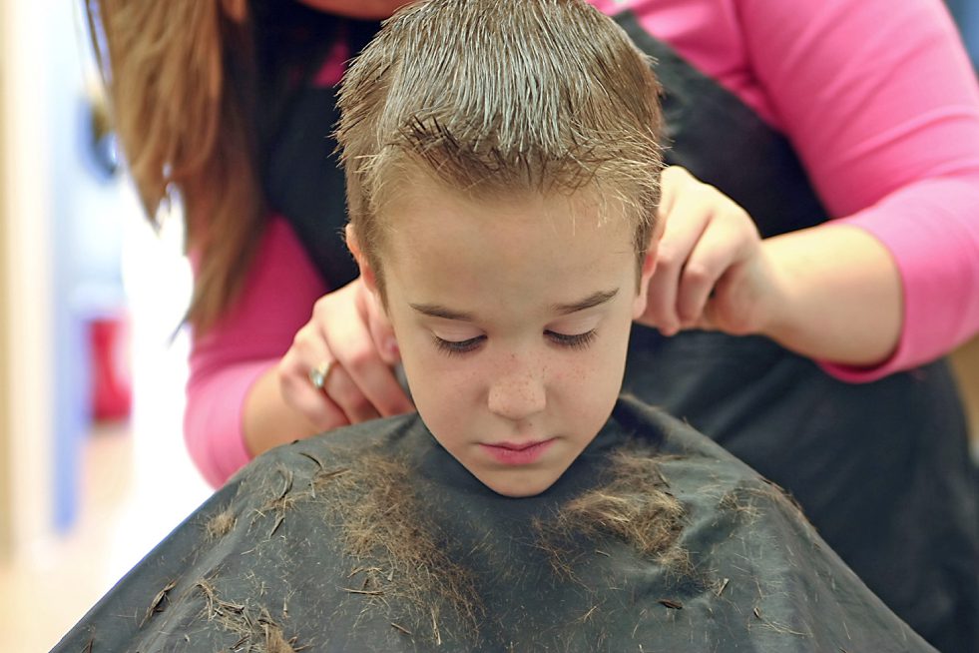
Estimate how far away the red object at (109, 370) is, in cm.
440.9
